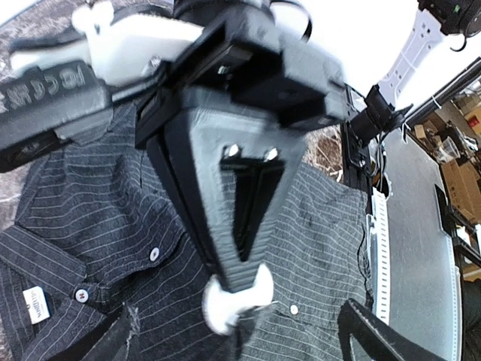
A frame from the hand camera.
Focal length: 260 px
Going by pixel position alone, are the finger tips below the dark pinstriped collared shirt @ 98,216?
yes

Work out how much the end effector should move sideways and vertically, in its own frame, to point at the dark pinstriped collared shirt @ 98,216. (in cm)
left 14, down 4

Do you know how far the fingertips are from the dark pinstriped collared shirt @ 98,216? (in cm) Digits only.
21

